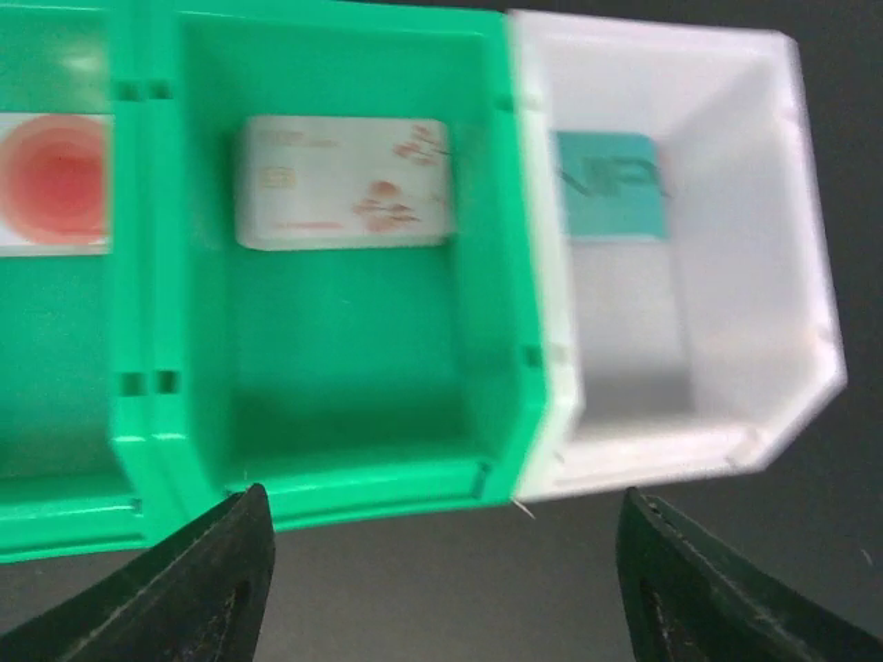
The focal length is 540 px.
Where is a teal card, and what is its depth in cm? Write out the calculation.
Location: (614, 200)
Endpoints: (612, 134), (612, 237)
Apparent span = 237 - 134 = 103 px
Actual span: about 5.4 cm
Depth = focal length * actual span / apparent span = 540 * 5.4 / 103 = 28.3 cm
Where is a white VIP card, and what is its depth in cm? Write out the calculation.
Location: (326, 182)
Endpoints: (239, 183), (449, 183)
Apparent span = 449 - 239 = 210 px
Actual span: about 8.9 cm
Depth = focal length * actual span / apparent span = 540 * 8.9 / 210 = 22.9 cm
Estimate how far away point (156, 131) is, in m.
0.159
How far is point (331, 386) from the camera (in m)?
0.238
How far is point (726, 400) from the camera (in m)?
0.250
